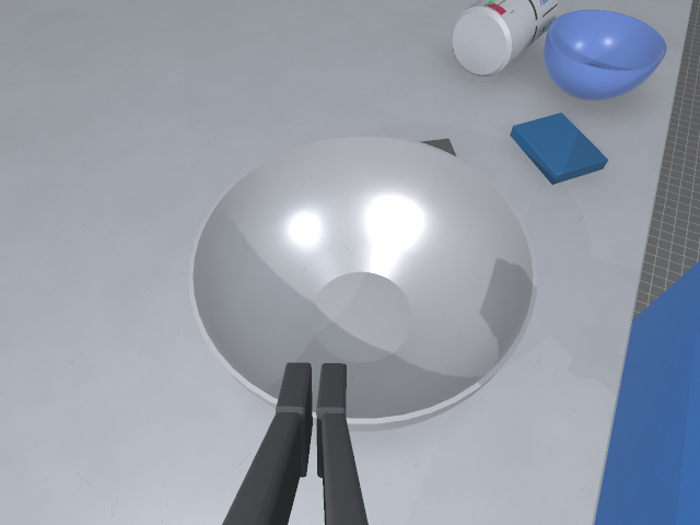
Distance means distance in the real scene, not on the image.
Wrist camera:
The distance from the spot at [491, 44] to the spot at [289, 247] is 31.9 centimeters.
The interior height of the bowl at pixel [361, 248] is 8.7 centimeters.
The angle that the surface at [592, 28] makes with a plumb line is 13°.
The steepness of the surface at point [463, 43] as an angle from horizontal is 90°.
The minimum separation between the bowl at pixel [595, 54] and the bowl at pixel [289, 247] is 22.8 centimeters.
